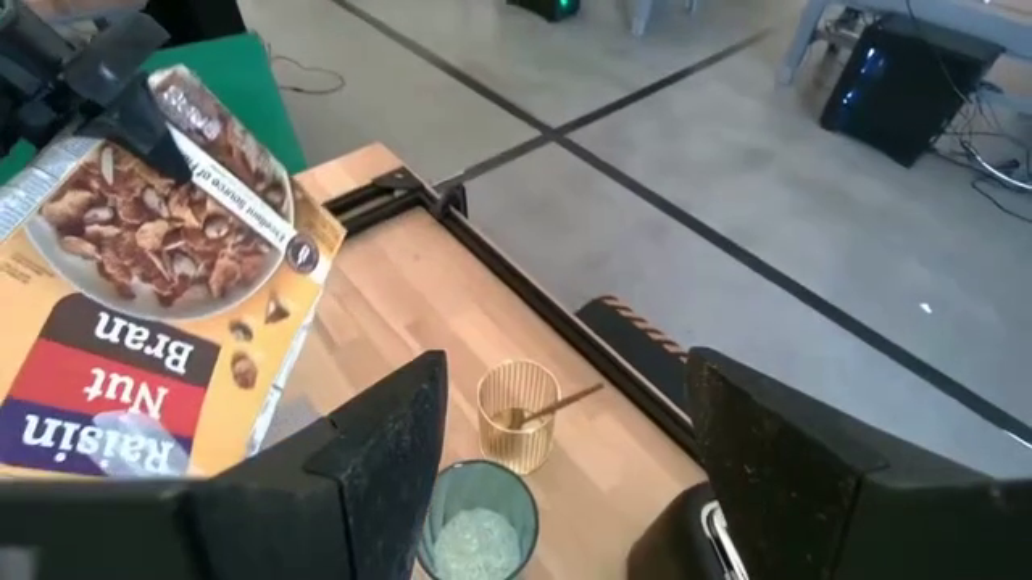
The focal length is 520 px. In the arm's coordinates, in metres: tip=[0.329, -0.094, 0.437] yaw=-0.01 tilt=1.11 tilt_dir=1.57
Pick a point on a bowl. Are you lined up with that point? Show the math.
Bowl: at (479, 529)
Where the gripper would land if it went straight down: below the picture
Error right in the picture: about -0.049 m
Error up in the picture: about 0.092 m
Picture right, in the arm's axes = (cos(yaw), sin(yaw)) = (cos(-0.01), sin(-0.01)) = (1.000, -0.010)
Picture up, in the arm's axes = (-sin(yaw), cos(yaw)) = (0.010, 1.000)
Move = error right * picture right + error up * picture up = -0.049 * (1.000, -0.010) + 0.092 * (0.010, 1.000) = (-0.048, 0.092) m
New position = tip + move = (0.329, -0.094) + (-0.048, 0.092) = (0.281, -0.002) m
Length of the move = sqrt((-0.048)^2 + 0.092^2) = 0.104 m
Lined up (within 0.02 m)? 0.104 >= 0.02, so no
